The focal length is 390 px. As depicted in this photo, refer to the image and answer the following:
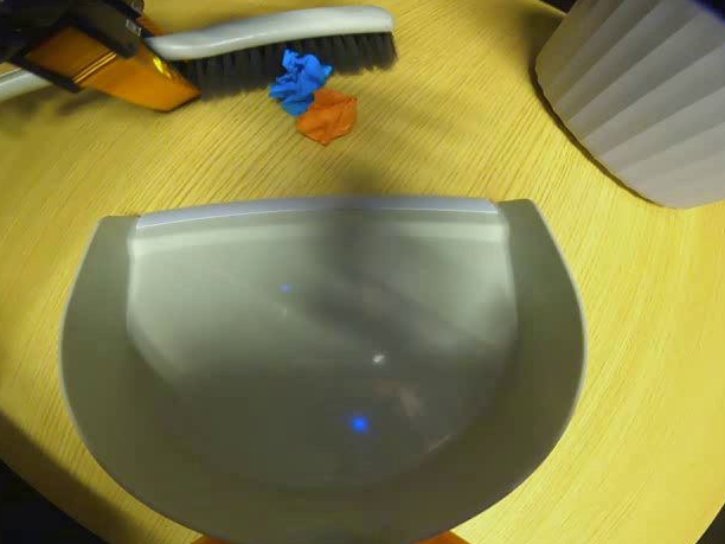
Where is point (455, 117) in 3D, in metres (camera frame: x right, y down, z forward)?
(0.061, -0.115, 0.224)

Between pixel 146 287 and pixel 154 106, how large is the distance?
5.39 inches

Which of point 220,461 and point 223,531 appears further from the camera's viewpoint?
point 220,461

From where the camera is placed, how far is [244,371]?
0.151 metres

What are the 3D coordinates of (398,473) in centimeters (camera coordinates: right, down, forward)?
(1.6, 9.0, 13.1)

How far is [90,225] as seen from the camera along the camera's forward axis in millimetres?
191

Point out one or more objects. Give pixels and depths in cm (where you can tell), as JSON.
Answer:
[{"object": "smooth pale grey plastic dustpan", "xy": [325, 354], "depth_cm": 15.8}, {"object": "blue ball", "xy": [299, 82], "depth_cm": 20.2}, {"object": "round yellow wood-grain table", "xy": [656, 378]}]

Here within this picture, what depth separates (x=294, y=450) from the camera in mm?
137

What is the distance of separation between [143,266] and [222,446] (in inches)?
4.05

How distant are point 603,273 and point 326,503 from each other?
214mm

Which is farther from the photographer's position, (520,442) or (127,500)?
(127,500)

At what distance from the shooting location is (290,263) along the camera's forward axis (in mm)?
167

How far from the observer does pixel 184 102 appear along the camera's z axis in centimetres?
21.0

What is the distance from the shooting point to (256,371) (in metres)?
0.152

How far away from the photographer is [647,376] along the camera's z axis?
194mm

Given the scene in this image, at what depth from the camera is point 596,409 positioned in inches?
7.33

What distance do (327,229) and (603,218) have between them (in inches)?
7.23

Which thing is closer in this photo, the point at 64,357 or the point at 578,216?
the point at 64,357
